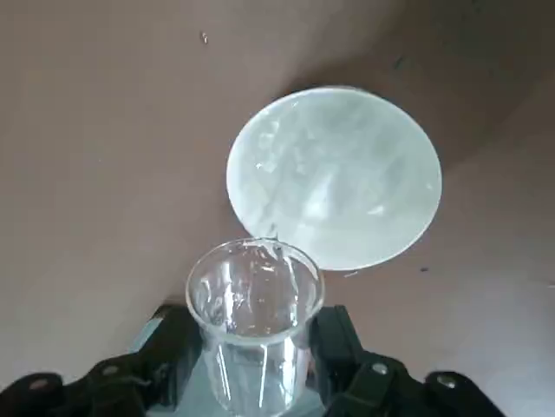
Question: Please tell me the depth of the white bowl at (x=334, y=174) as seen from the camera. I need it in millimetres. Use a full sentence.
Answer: The camera sees the white bowl at (x=334, y=174) at a depth of 221 mm.

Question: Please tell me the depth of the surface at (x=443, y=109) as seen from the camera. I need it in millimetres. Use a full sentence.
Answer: The camera sees the surface at (x=443, y=109) at a depth of 194 mm.

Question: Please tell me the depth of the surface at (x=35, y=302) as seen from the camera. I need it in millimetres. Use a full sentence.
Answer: The camera sees the surface at (x=35, y=302) at a depth of 420 mm.

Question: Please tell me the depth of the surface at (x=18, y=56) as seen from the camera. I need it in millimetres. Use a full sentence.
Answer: The camera sees the surface at (x=18, y=56) at a depth of 228 mm.

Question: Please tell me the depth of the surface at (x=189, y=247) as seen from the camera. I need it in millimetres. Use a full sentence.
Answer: The camera sees the surface at (x=189, y=247) at a depth of 305 mm.

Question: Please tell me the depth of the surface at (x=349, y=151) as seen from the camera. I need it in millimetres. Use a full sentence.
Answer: The camera sees the surface at (x=349, y=151) at a depth of 211 mm.

